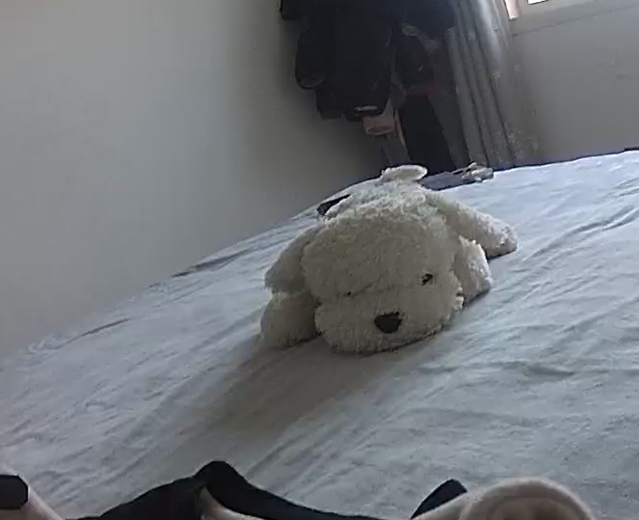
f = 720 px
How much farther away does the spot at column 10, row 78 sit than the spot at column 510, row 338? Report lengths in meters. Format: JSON {"value_m": 1.45}
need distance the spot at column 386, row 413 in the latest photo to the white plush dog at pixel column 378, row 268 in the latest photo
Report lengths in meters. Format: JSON {"value_m": 0.15}
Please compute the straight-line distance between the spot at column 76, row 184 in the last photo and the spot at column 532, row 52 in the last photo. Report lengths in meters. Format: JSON {"value_m": 1.66}
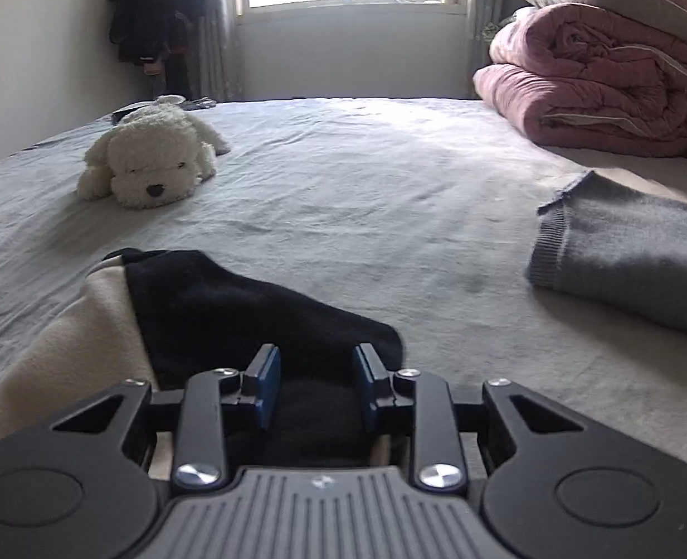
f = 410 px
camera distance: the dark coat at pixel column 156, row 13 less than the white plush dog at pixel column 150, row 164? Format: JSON {"value": false}
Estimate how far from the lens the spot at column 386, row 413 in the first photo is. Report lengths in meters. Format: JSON {"value_m": 0.42}
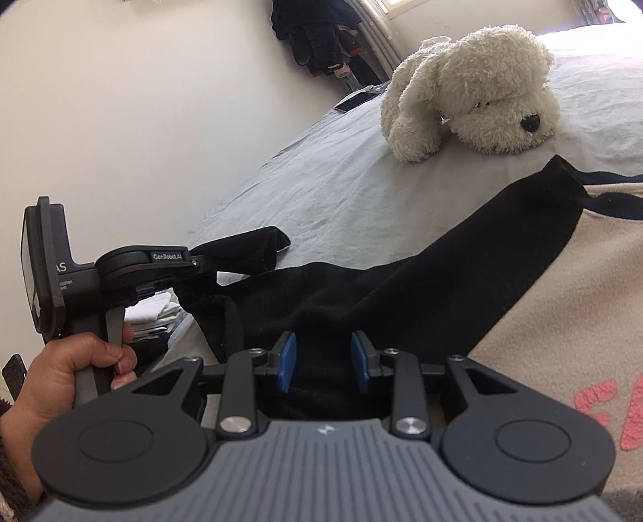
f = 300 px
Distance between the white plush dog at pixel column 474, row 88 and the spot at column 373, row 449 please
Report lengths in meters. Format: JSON {"value_m": 0.26}
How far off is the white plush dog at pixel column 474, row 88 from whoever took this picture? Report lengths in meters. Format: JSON {"value_m": 0.19}
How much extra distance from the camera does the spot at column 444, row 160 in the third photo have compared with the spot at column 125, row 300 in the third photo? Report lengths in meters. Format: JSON {"value_m": 0.08}
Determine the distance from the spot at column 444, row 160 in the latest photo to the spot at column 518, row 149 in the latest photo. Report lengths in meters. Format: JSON {"value_m": 0.08}
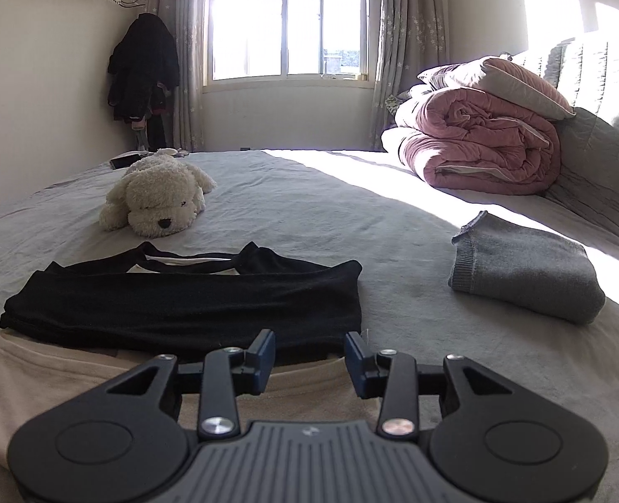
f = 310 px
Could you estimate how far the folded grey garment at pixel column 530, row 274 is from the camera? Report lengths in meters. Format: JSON {"value_m": 0.26}
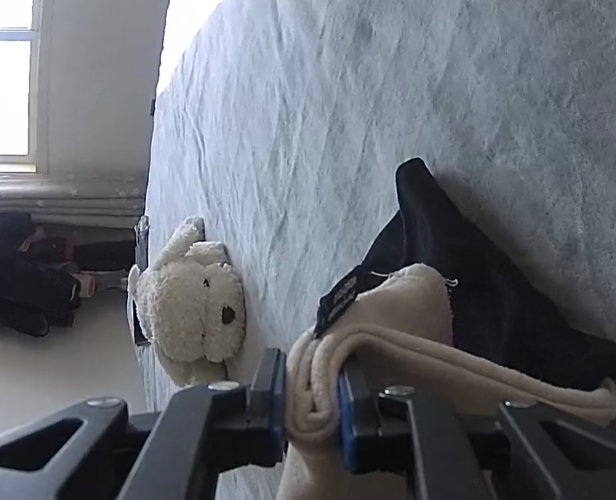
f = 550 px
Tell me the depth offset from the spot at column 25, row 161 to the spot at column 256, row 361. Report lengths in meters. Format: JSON {"value_m": -1.99}
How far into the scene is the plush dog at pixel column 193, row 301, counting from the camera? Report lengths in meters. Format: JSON {"value_m": 0.63}
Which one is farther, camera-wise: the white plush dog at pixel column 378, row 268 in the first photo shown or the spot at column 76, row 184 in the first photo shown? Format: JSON {"value": "spot at column 76, row 184 in the first photo shown"}
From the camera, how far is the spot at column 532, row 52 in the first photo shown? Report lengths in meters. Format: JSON {"value_m": 2.55}
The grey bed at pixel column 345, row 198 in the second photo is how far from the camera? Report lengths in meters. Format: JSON {"value_m": 0.46}
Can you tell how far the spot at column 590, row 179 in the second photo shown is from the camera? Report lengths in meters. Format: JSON {"value_m": 0.33}
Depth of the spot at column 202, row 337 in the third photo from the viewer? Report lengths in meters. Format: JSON {"value_m": 0.26}
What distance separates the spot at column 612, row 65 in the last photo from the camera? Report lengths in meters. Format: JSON {"value_m": 0.17}
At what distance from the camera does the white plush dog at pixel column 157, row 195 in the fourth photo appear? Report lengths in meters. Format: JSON {"value_m": 0.43}
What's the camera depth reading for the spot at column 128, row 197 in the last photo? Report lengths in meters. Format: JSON {"value_m": 2.62}
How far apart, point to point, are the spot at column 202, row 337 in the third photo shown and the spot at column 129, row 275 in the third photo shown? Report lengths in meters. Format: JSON {"value_m": 0.12}
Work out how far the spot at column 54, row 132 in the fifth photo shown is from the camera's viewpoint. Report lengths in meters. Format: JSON {"value_m": 2.48}
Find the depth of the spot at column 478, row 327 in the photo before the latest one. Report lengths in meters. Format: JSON {"value_m": 0.26}
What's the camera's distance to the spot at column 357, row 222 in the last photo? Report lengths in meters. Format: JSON {"value_m": 0.38}
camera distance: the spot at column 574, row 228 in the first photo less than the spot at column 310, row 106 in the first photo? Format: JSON {"value": true}
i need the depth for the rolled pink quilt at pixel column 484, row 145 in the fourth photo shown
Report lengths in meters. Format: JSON {"value_m": 0.76}
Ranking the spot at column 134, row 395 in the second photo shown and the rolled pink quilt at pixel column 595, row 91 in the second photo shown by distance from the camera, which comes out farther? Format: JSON {"value": "rolled pink quilt at pixel column 595, row 91 in the second photo shown"}
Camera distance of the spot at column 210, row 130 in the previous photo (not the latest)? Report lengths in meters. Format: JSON {"value_m": 2.38}
